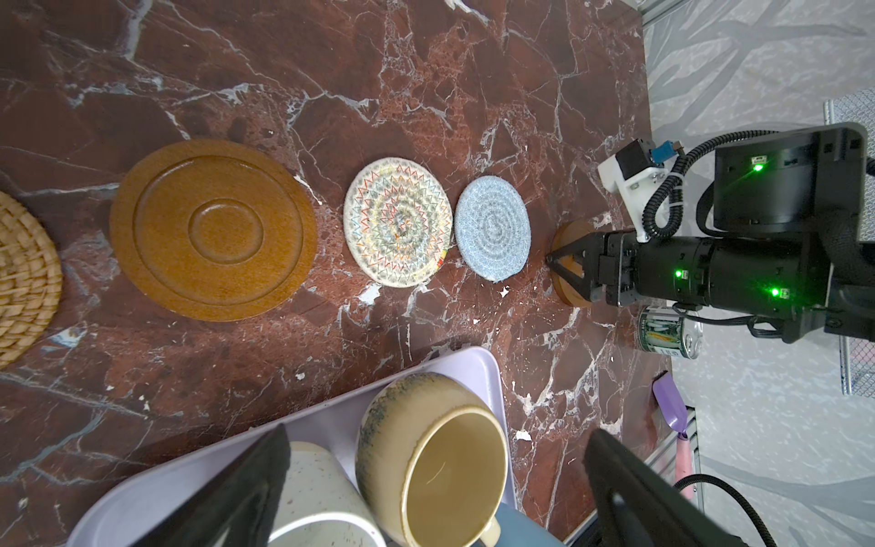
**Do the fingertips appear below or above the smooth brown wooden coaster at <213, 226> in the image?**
below

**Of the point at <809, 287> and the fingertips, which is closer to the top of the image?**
the point at <809, 287>

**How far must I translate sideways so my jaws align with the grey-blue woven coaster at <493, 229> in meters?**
0.062 m to the right

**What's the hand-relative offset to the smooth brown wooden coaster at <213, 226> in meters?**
0.143 m to the left, 0.024 m up and 0.126 m forward

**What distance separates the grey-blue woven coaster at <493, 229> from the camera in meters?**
0.329 m

